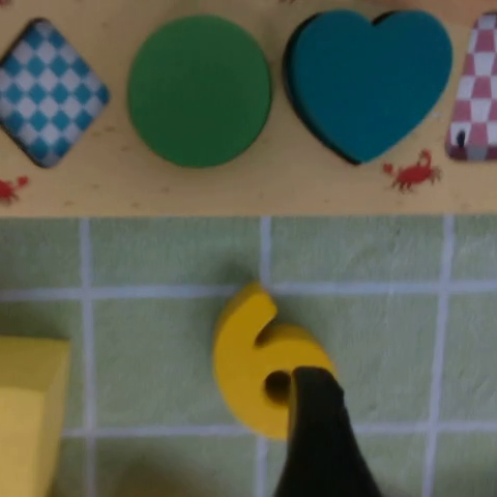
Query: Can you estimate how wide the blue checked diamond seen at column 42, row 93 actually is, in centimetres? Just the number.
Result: 2.7
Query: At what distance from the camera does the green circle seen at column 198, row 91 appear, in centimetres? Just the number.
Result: 15.0
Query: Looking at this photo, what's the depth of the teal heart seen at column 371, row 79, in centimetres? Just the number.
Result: 15.4
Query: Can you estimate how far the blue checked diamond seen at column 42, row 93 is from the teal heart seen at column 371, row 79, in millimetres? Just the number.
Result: 82
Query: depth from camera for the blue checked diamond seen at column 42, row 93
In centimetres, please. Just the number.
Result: 16.2
